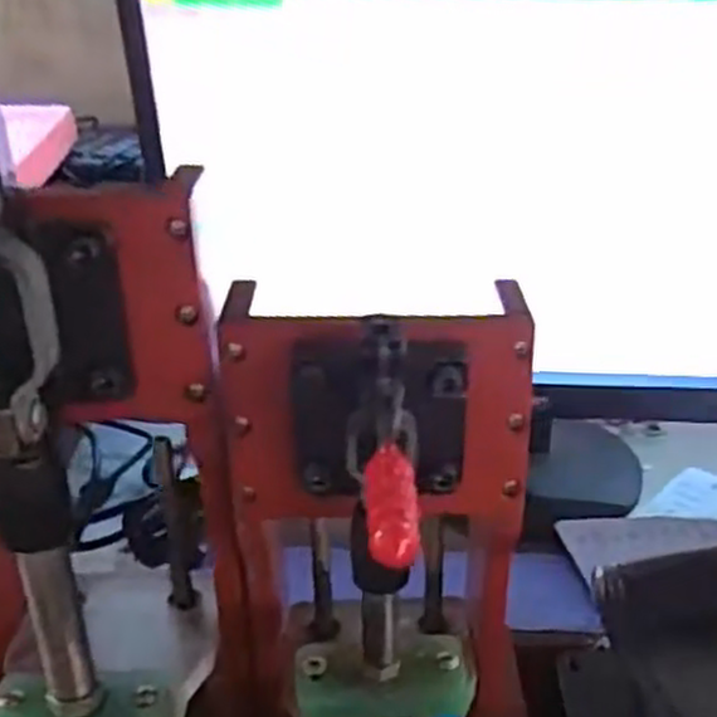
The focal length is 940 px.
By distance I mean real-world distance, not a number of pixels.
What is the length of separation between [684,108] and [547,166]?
8.9cm

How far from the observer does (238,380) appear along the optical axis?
32.6 centimetres

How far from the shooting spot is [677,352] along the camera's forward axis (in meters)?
0.639

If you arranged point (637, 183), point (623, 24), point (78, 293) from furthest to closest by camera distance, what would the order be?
1. point (637, 183)
2. point (623, 24)
3. point (78, 293)

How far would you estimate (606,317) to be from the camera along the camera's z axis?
637mm

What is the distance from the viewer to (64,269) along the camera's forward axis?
29.9 centimetres

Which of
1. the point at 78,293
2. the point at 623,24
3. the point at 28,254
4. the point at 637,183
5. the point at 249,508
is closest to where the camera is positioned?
the point at 28,254

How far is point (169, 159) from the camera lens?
60.9 cm

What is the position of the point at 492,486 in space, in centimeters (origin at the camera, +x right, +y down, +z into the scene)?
(5.0, 4.7, 34.1)

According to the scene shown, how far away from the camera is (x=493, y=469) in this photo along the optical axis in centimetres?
33.9

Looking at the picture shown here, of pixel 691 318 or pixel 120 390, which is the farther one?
pixel 691 318

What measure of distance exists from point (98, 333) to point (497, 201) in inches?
14.42

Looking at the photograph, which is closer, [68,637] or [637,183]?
[68,637]

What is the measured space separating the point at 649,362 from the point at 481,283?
0.427 ft

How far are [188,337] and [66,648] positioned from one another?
115 mm

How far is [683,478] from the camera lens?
2.249 feet

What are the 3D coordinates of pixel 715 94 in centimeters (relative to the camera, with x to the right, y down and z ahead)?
(21.3, -15.6, 56.4)

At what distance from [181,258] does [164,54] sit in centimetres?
31.6

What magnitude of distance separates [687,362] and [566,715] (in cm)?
29.9

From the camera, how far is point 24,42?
82.7 centimetres

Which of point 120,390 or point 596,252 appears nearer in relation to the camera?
point 120,390

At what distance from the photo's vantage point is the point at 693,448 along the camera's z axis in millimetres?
722

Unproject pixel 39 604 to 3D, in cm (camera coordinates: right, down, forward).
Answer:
(-10.6, 8.2, 31.7)
